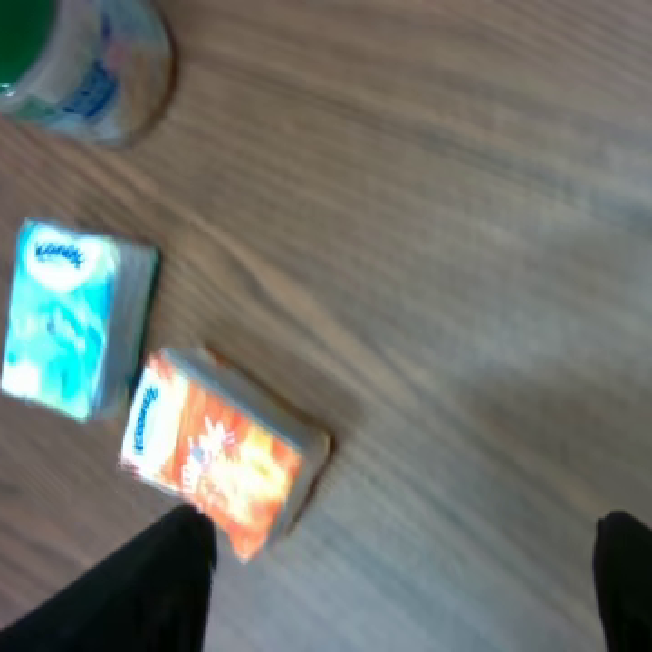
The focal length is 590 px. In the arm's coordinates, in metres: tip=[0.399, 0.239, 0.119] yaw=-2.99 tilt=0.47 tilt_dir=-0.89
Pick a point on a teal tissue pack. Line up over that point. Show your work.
Teal tissue pack: pixel (82, 287)
Where the gripper would land: (504, 411)
Offset right in the picture ≈ -0.163 m
Offset up in the picture ≈ 0.046 m
Picture right, in the arm's axes = (cos(yaw), sin(yaw)) = (cos(-2.99), sin(-2.99)) = (-0.989, -0.151)
Picture up, in the arm's axes = (-sin(yaw), cos(yaw)) = (0.151, -0.989)
Move = offset right × picture right + offset up × picture up = -0.163 × (-0.989, -0.151) + 0.046 × (0.151, -0.989) = (0.168, -0.021) m
Target = tip + move = (0.399, 0.239) + (0.168, -0.021) = (0.567, 0.218) m
Length of the move = √(0.168² + (-0.021)²) = 0.169 m
Lined up before moving (within 0.02 m)? 0.169 ≥ 0.02, so no
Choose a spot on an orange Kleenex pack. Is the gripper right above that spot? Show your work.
Orange Kleenex pack: pixel (223, 446)
Where the gripper would land: (504, 411)
Offset right in the picture ≈ -0.097 m
Offset up in the picture ≈ -0.012 m
Picture right, in the arm's axes = (cos(yaw), sin(yaw)) = (cos(-2.99), sin(-2.99)) = (-0.989, -0.151)
Picture up, in the arm's axes = (-sin(yaw), cos(yaw)) = (0.151, -0.989)
Move = offset right × picture right + offset up × picture up = -0.097 × (-0.989, -0.151) + (-0.012) × (0.151, -0.989) = (0.094, 0.027) m
Target = tip + move = (0.399, 0.239) + (0.094, 0.027) = (0.493, 0.266) m
Length of the move = √(0.094² + 0.027²) = 0.098 m
Lined up (within 0.02 m)? 0.098 ≥ 0.02, so no
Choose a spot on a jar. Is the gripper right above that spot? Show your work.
Jar: pixel (57, 64)
Where the gripper would land: (504, 411)
Offset right in the picture ≈ -0.146 m
Offset up in the picture ≈ 0.121 m
Picture right, in the arm's axes = (cos(yaw), sin(yaw)) = (cos(-2.99), sin(-2.99)) = (-0.989, -0.151)
Picture up, in the arm's axes = (-sin(yaw), cos(yaw)) = (0.151, -0.989)
Move = offset right × picture right + offset up × picture up = -0.146 × (-0.989, -0.151) + 0.121 × (0.151, -0.989) = (0.163, -0.098) m
Target = tip + move = (0.399, 0.239) + (0.163, -0.098) = (0.562, 0.141) m
Length of the move = √(0.163² + (-0.098)²) = 0.190 m
Lined up (within 0.02 m)? 0.190 ≥ 0.02, so no
